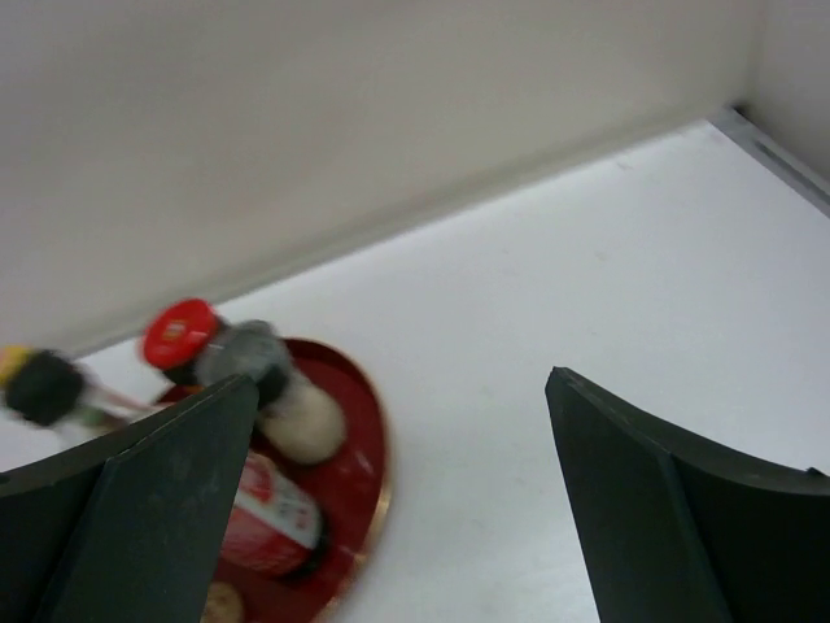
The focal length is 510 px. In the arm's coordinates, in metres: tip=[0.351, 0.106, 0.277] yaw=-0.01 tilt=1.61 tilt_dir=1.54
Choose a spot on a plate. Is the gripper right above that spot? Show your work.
Plate: at (350, 486)
Where the gripper would land: (542, 599)
Error right in the picture ≈ -0.139 m
Error up in the picture ≈ 0.095 m
Picture right, in the arm's axes = (cos(yaw), sin(yaw)) = (cos(-0.01), sin(-0.01)) = (1.000, -0.010)
Picture up, in the arm's axes = (-sin(yaw), cos(yaw)) = (0.010, 1.000)
Move = error right * picture right + error up * picture up = -0.139 * (1.000, -0.010) + 0.095 * (0.010, 1.000) = (-0.138, 0.096) m
Target = tip + move = (0.351, 0.106) + (-0.138, 0.096) = (0.213, 0.202) m
Distance to move = sqrt((-0.138)^2 + 0.096^2) = 0.168 m
Lined up (within 0.02 m)? 0.168 >= 0.02, so no
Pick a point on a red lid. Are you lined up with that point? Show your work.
Red lid: at (183, 330)
Where the gripper would land: (542, 599)
Error right in the picture ≈ -0.224 m
Error up in the picture ≈ 0.174 m
Picture right, in the arm's axes = (cos(yaw), sin(yaw)) = (cos(-0.01), sin(-0.01)) = (1.000, -0.010)
Picture up, in the arm's axes = (-sin(yaw), cos(yaw)) = (0.010, 1.000)
Move = error right * picture right + error up * picture up = -0.224 * (1.000, -0.010) + 0.174 * (0.010, 1.000) = (-0.222, 0.176) m
Target = tip + move = (0.351, 0.106) + (-0.222, 0.176) = (0.129, 0.282) m
Distance to move = sqrt((-0.222)^2 + 0.176^2) = 0.283 m
Lined up (within 0.02 m)? 0.283 >= 0.02, so no
